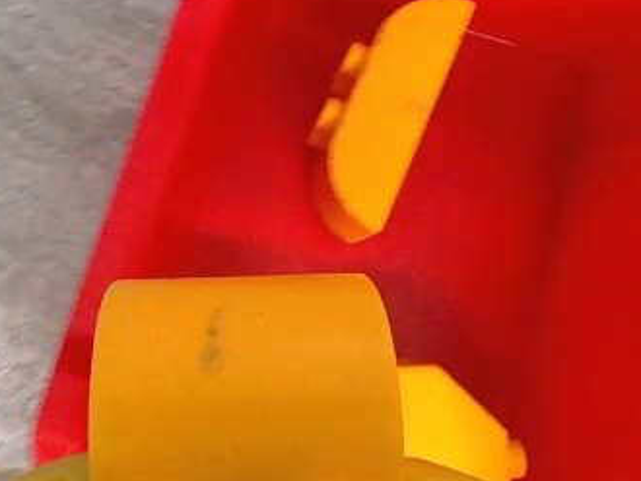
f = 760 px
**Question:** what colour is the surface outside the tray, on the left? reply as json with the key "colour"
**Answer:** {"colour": "grey"}

**Question:** Is point (432, 359) nearer the camera than the curved yellow brick at (241, 414) is? Reply YES or NO.
**Answer:** NO.

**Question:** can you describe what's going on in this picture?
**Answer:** a close-up view looks down into a red tray sitting on a mottled grey surface. there are yellow-orange toy-like pieces in the tray, one with a curved outline and small studs on its side. a big orange-yellow rounded shape with a dark smudge, probably part of the gripper, fills much of the lower part of the view.

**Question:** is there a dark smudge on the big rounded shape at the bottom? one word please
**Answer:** yes

**Question:** Let me know the depth of the red tray at (168, 142). In millimeters, please. Leave out the unit.
**Answer:** 135

